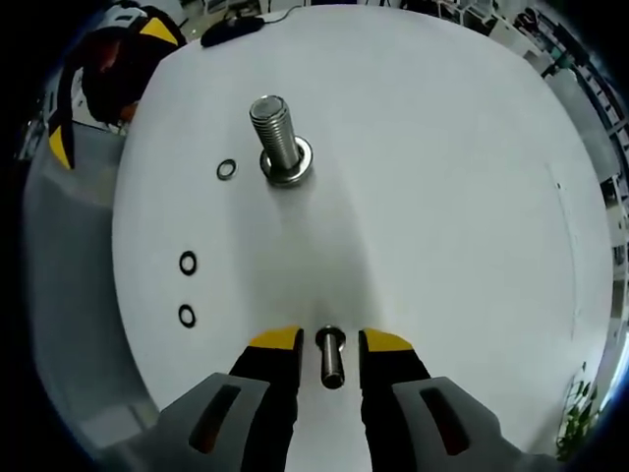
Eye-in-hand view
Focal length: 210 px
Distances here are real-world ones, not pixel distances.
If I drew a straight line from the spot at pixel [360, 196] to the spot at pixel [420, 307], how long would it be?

89 millimeters

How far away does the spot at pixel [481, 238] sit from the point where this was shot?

134 millimeters

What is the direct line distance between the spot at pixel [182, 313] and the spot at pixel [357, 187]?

166 millimeters

